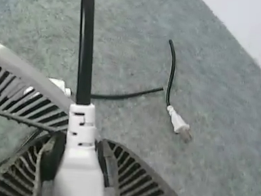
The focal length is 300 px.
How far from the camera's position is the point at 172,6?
47.0 centimetres

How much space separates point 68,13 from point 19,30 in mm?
71

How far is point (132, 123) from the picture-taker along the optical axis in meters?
0.375

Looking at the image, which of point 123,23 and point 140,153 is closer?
point 140,153

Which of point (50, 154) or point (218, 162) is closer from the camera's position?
point (50, 154)

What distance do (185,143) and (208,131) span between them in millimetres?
40

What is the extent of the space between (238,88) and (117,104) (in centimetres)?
18.5

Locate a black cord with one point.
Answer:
(85, 27)

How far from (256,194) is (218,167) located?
57 millimetres

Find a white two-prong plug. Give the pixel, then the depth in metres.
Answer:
(78, 186), 0.110 metres

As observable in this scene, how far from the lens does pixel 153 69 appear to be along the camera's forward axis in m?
0.415

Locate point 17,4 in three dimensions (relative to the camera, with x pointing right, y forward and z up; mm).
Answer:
(-147, 385, 122)

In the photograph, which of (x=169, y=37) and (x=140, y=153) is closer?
(x=140, y=153)

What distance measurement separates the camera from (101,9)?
0.425 meters

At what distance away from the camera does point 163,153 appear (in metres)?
0.374

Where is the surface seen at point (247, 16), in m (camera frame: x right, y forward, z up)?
(0.190, 0.516, 0.133)

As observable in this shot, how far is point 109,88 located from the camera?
1.255 feet

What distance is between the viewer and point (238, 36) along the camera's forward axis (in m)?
0.497

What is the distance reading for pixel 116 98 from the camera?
1.248ft
